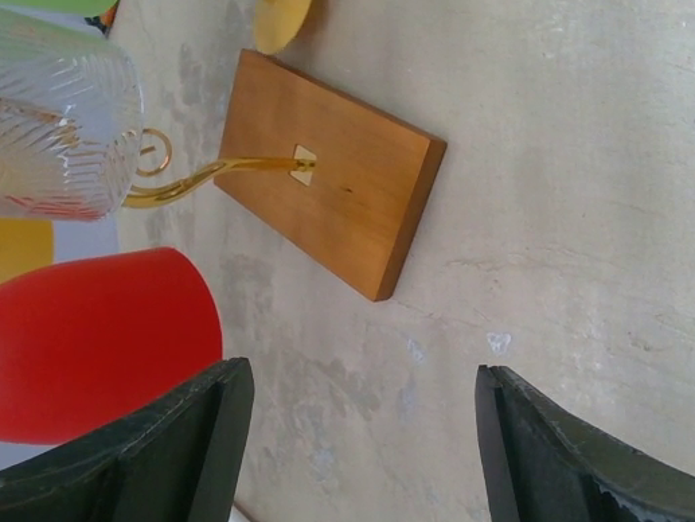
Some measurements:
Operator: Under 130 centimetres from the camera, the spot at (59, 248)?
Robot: yes
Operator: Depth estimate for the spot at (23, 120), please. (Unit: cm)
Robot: 18.4 centimetres
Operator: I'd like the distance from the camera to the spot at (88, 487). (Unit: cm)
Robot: 7.5 centimetres
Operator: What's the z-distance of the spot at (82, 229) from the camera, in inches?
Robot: 27.4 inches
